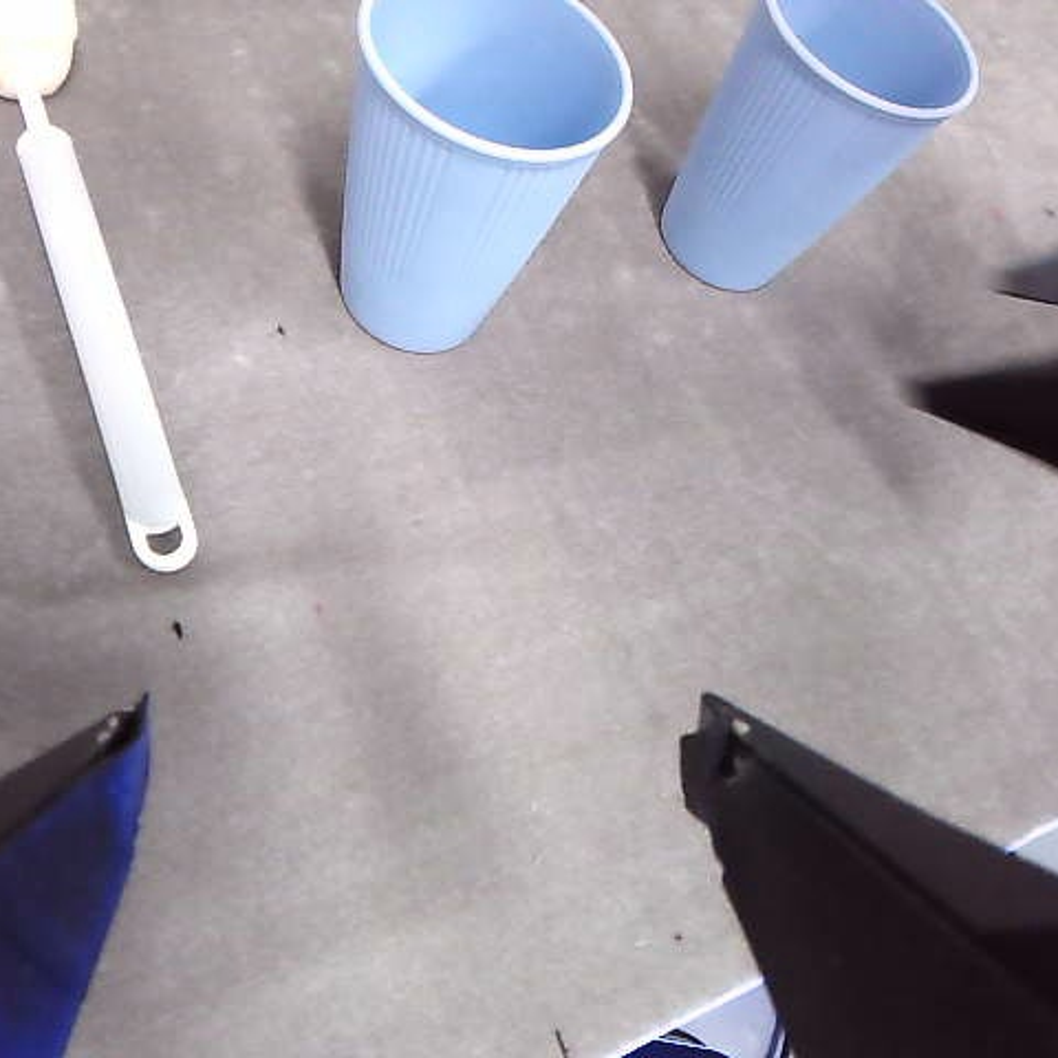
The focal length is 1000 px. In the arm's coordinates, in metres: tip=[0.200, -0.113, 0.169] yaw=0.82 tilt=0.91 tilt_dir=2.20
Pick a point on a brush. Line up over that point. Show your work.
Brush: pixel (95, 329)
Going straight down, the gripper lands at: (280, 928)
Gap right in the image ≈ -0.073 m
Gap up in the image ≈ 0.173 m
Image right, in the arm's axes = (cos(yaw), sin(yaw)) = (cos(0.82), sin(0.82)) = (0.682, 0.731)
Image up, in the arm's axes = (-sin(yaw), cos(yaw)) = (-0.731, 0.682)
Move = gap right × image right + gap up × image up = -0.073 × (0.682, 0.731) + 0.173 × (-0.731, 0.682) = (-0.176, 0.065) m
Target = tip + move = (0.200, -0.113) + (-0.176, 0.065) = (0.024, -0.048) m
Length of the move = √((-0.176)² + 0.065²) = 0.188 m
Lined up before the move (within 0.02 m)? 0.188 ≥ 0.02, so no
